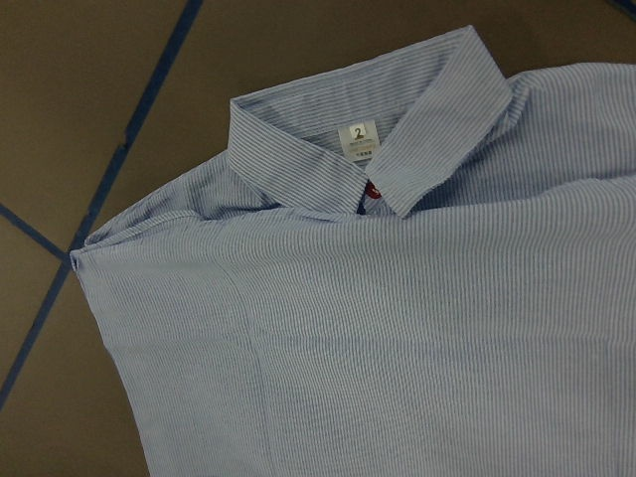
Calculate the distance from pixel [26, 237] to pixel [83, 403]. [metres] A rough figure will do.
About 0.17 m apart.
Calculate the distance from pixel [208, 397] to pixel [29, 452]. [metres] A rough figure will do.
About 0.27 m apart.
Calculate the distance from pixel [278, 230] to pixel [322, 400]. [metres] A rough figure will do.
About 0.13 m apart.
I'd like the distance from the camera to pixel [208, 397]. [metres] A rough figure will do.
Depth: 0.39 m.
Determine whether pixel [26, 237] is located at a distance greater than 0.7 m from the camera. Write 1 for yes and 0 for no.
0
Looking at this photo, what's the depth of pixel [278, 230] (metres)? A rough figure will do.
I'd estimate 0.30 m.
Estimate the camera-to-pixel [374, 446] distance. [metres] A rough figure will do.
Roughly 0.34 m from the viewpoint.
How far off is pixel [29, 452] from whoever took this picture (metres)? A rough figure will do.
0.50 m from the camera.
